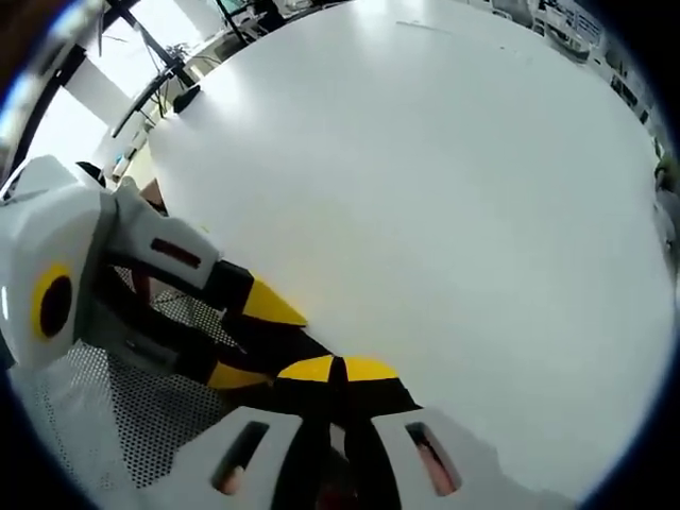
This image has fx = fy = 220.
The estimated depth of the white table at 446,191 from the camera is 0.147 meters.
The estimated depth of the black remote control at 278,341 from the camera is 0.133 meters.
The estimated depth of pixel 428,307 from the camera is 0.129 meters.
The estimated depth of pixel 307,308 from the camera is 0.148 meters.
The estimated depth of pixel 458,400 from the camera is 0.106 meters.
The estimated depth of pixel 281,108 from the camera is 0.227 meters.
